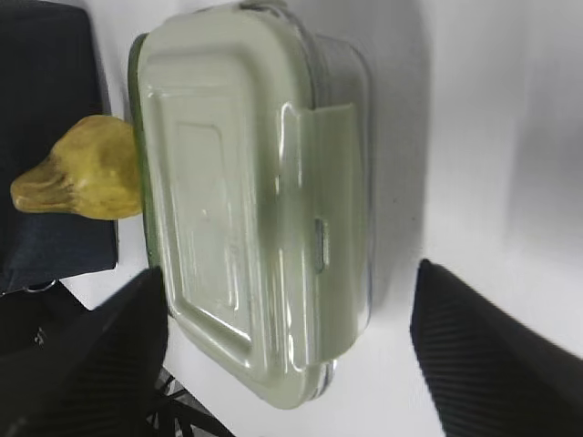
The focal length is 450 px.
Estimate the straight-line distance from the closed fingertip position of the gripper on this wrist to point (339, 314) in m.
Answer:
0.03

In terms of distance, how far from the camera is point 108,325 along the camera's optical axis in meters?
0.09

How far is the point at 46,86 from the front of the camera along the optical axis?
33.2 cm

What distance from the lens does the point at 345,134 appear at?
0.447 ft

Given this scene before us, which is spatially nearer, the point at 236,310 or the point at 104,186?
the point at 236,310

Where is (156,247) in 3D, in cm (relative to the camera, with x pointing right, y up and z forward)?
(-7.9, -2.6, 25.8)

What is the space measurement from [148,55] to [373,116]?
0.294 ft

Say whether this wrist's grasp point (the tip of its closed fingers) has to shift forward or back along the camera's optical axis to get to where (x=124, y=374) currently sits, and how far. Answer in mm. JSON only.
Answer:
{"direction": "back", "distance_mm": 28}

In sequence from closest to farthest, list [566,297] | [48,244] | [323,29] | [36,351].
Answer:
[36,351] → [566,297] → [323,29] → [48,244]

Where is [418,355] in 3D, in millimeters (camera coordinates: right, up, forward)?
(33, -40, 117)

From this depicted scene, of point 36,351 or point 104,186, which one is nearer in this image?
point 36,351

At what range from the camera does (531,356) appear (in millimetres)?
77

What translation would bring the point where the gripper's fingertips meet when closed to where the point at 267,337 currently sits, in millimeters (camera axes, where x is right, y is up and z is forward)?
(-8, -21, 33)

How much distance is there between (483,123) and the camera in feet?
0.47

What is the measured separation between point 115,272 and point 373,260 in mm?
332

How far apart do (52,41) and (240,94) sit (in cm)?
27.2

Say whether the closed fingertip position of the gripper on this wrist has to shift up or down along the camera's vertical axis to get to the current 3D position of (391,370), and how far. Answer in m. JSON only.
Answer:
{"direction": "down", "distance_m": 0.049}

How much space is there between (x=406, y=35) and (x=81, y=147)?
0.22 metres

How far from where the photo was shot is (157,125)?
179 mm

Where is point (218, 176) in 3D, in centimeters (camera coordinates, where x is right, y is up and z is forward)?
(-2.6, 0.9, 15.5)

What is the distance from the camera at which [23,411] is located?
6.1cm

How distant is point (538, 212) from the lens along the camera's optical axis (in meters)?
0.14

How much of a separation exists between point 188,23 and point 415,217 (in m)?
0.11

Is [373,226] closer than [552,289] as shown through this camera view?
No

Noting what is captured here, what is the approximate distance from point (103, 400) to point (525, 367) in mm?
74

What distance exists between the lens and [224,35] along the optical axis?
136 millimetres

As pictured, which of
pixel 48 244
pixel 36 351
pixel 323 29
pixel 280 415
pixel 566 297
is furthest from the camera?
pixel 48 244
